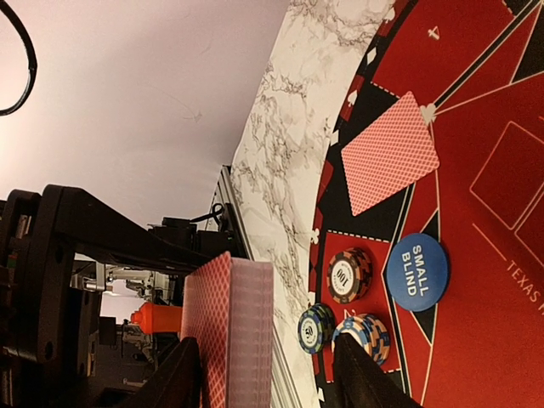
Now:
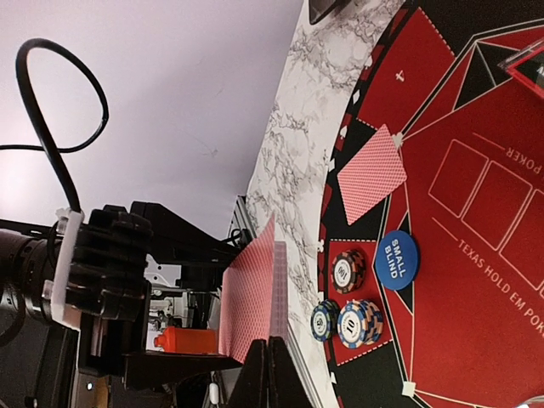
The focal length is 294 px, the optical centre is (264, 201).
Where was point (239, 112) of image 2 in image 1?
[228, 72]
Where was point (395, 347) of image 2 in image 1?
[403, 378]
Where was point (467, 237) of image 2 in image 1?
[519, 258]
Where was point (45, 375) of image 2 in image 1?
hidden
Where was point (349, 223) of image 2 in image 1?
[354, 213]
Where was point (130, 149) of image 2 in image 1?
[105, 111]
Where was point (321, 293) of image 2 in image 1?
[312, 294]
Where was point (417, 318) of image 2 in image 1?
[437, 350]
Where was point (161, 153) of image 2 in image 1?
[140, 116]
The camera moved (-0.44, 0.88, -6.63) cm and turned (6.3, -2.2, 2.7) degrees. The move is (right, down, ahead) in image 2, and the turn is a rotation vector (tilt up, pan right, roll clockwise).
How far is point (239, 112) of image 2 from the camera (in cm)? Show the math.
Same point in image 1: (228, 72)
Lens distortion: too large to triangulate
Estimated depth ≈ 61.4 cm
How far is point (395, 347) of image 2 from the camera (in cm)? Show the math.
Same point in image 1: (403, 378)
Lens distortion: too large to triangulate
Estimated depth ≈ 20.2 cm
